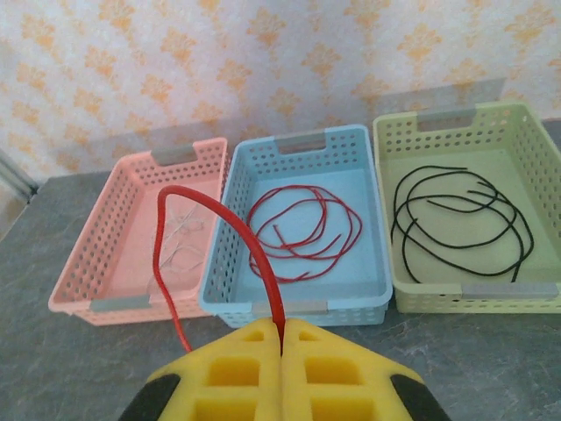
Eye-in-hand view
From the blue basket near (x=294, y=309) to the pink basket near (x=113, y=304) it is 22.0 cm.
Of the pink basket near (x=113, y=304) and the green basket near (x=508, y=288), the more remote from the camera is the pink basket.
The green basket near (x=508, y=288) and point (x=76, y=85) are 70.2 cm apart.
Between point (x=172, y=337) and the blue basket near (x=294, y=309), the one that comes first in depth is the blue basket near (x=294, y=309).
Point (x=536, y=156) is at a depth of 44.2 cm.
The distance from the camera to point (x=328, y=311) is 36.8 cm.
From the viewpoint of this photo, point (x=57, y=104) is 63.2 cm away.
